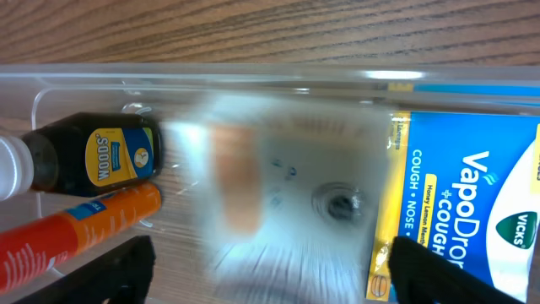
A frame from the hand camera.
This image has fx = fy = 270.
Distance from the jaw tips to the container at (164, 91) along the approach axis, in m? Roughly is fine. 0.14 metres
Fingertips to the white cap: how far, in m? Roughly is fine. 0.12 metres
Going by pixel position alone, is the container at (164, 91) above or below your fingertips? above
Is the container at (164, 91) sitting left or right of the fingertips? left
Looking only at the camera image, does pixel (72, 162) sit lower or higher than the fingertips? higher
